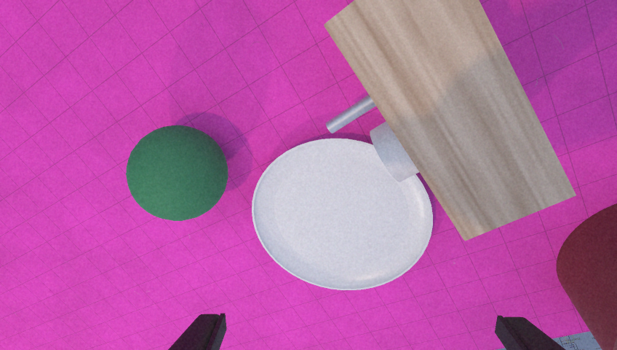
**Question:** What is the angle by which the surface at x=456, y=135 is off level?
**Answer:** 0°

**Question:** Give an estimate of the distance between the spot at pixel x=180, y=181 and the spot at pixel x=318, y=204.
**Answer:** 10.7 centimeters

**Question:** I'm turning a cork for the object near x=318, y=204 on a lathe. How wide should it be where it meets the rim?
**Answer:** 13.6 centimeters

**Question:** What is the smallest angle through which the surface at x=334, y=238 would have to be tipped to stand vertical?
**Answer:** 90°

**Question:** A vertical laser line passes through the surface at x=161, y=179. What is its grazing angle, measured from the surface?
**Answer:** 67°

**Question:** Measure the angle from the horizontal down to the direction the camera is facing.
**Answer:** 61°

